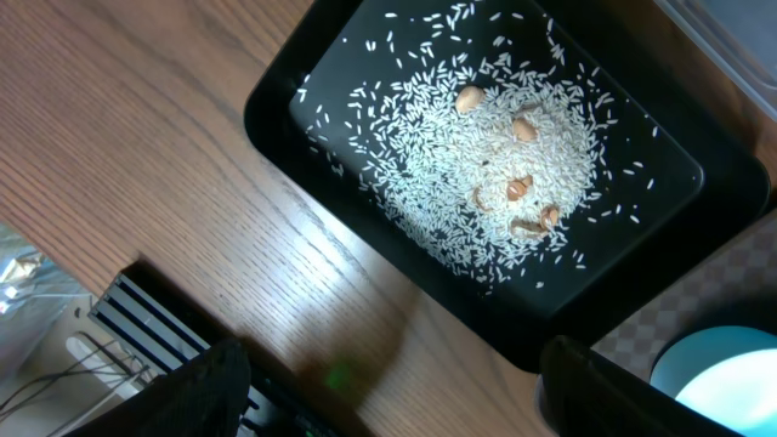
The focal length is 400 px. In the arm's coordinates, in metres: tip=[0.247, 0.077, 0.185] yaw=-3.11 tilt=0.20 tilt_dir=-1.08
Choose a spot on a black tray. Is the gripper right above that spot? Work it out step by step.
Black tray: pixel (708, 196)
Going straight down, the gripper lands at: (414, 192)
Offset right in the picture ≈ 0.190 m
Offset up in the picture ≈ 0.005 m
Picture right, in the arm's axes = (cos(yaw), sin(yaw)) = (cos(-3.11), sin(-3.11)) = (-1.000, -0.032)
Picture up, in the arm's axes = (-sin(yaw), cos(yaw)) = (0.032, -1.000)
Move = offset right × picture right + offset up × picture up = 0.190 × (-1.000, -0.032) + 0.005 × (0.032, -1.000) = (-0.190, -0.011) m
New position = tip + move = (0.247, 0.077) + (-0.190, -0.011) = (0.057, 0.066) m
Length of the move = √((-0.190)² + (-0.011)²) = 0.190 m
Lined up (within 0.02 m)? 0.190 ≥ 0.02, so no
